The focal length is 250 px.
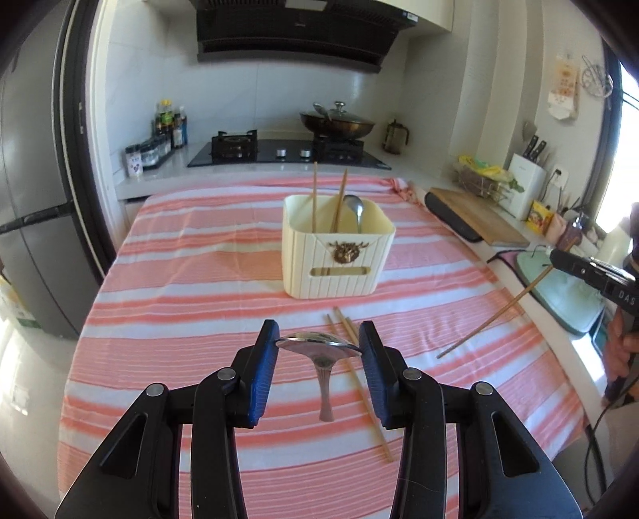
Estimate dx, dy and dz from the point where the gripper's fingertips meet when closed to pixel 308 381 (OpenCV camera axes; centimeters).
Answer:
(-1.0, 11.0, 15.1)

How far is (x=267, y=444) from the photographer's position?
211 millimetres

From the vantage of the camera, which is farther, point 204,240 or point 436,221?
point 436,221

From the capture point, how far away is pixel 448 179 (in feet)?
3.056

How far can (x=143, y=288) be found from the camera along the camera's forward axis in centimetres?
35.3

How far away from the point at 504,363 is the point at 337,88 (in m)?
1.302

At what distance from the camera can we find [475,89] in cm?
67.4

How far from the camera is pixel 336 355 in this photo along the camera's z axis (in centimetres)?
10.9

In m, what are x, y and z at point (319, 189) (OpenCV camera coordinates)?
(0.006, -0.226, 0.724)

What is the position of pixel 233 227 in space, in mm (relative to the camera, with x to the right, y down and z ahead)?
(-187, -82, 523)

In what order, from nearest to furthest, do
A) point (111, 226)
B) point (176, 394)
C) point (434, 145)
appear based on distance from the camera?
point (176, 394), point (111, 226), point (434, 145)

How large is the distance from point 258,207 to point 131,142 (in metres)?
0.608

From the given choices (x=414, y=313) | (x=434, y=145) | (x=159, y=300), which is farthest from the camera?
(x=434, y=145)

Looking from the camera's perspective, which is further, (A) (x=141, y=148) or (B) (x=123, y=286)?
(A) (x=141, y=148)

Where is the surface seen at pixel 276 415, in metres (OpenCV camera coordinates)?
(-0.047, 0.172, 0.241)

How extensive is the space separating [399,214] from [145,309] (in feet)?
2.172

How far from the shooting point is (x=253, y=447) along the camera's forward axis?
0.675 feet

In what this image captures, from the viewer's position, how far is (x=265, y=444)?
0.690 feet

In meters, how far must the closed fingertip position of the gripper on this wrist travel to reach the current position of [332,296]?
0.268

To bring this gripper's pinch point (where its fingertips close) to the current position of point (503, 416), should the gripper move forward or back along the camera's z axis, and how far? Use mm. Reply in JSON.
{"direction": "back", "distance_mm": 81}

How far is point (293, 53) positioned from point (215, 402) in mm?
1235

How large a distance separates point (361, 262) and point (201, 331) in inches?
9.98

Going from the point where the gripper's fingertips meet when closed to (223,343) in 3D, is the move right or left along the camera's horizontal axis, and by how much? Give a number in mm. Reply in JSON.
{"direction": "left", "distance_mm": 128}

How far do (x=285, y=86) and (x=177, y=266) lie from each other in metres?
1.044

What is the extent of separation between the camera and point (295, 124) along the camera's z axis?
111.4cm

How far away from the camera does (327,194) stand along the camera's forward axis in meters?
0.712
